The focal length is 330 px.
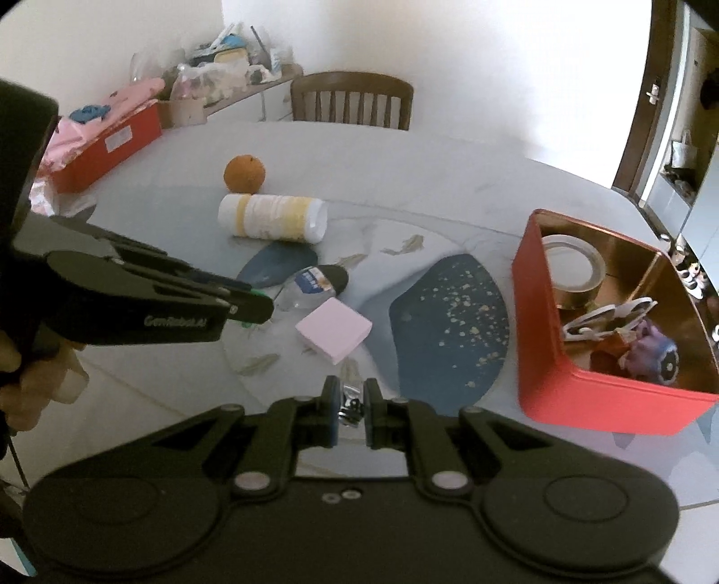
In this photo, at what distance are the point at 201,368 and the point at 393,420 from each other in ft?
0.603

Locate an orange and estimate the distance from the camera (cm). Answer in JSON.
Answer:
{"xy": [244, 174], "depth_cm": 37.4}

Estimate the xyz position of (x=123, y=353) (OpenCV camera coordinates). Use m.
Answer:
(-0.196, 0.040, 0.238)

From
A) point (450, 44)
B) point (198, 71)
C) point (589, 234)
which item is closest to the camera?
point (589, 234)

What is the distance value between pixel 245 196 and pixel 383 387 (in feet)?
0.751

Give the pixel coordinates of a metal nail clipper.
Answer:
(350, 404)

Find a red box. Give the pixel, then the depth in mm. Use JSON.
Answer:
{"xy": [108, 147], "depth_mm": 513}

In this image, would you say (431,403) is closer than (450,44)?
Yes

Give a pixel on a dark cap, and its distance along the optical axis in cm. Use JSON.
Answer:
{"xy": [337, 278], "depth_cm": 27.5}

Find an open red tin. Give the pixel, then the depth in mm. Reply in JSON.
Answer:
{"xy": [584, 387], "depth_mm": 159}

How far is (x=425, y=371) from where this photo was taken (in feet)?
0.753

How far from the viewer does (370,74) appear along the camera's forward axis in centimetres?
95.3

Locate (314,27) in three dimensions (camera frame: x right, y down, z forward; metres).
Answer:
(-0.134, -1.024, 0.899)

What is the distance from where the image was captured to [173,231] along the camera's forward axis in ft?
1.167

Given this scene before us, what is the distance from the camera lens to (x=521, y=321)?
0.247 metres

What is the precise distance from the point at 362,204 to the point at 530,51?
101.5cm

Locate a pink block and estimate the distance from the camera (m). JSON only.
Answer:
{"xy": [334, 329], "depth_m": 0.243}

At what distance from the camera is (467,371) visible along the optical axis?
0.750ft

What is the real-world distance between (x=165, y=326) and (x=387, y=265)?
22.4 centimetres

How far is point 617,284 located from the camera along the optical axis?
0.282 metres

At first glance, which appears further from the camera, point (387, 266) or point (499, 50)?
point (499, 50)

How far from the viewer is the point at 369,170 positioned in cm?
44.1

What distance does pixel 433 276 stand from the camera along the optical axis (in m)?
0.296
